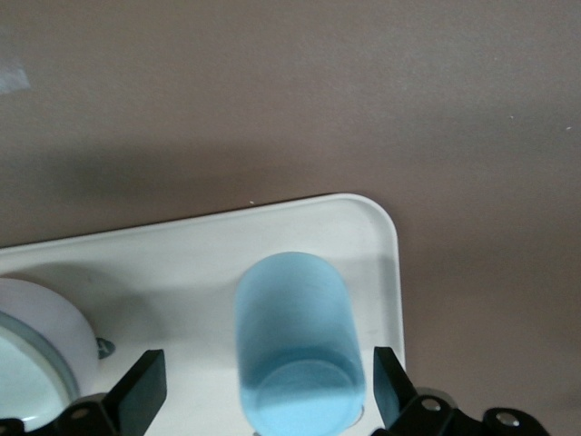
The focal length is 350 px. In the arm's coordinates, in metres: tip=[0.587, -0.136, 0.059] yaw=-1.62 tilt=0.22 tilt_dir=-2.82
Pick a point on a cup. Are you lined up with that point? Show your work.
Cup: at (298, 349)
Going straight down, the gripper lands at: (271, 355)
Error right in the image ≈ 0.011 m
Error up in the image ≈ 0.015 m
Image right, in the arm's axes = (cos(yaw), sin(yaw)) = (cos(-1.62), sin(-1.62)) = (-0.049, -0.999)
Image up, in the arm's axes = (-sin(yaw), cos(yaw)) = (0.999, -0.049)
Move = error right × image right + error up × image up = 0.011 × (-0.049, -0.999) + 0.015 × (0.999, -0.049) = (0.014, -0.012) m
Target = tip + move = (0.587, -0.136) + (0.014, -0.012) = (0.601, -0.148) m
Distance to move = √(0.014² + (-0.012)²) = 0.018 m
Lined up (within 0.02 m)? 0.018 < 0.02, so yes
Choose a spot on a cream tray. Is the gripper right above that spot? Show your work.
Cream tray: at (181, 263)
Going straight down, the gripper lands at: (271, 355)
Error right in the image ≈ -0.053 m
Error up in the image ≈ 0.020 m
Image right, in the arm's axes = (cos(yaw), sin(yaw)) = (cos(-1.62), sin(-1.62)) = (-0.049, -0.999)
Image up, in the arm's axes = (-sin(yaw), cos(yaw)) = (0.999, -0.049)
Move = error right × image right + error up × image up = -0.053 × (-0.049, -0.999) + 0.020 × (0.999, -0.049) = (0.023, 0.052) m
Target = tip + move = (0.587, -0.136) + (0.023, 0.052) = (0.610, -0.084) m
Distance to move = √(0.023² + 0.052²) = 0.057 m
Lined up (within 0.02 m)? 0.057 ≥ 0.02, so no
